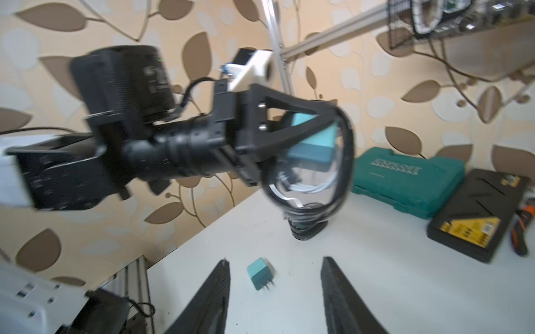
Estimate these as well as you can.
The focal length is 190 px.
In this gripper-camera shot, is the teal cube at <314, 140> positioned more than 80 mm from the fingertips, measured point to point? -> yes
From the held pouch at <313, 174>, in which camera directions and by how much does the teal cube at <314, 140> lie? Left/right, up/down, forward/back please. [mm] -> right: 2 mm, up: 28 mm and forward: 5 mm
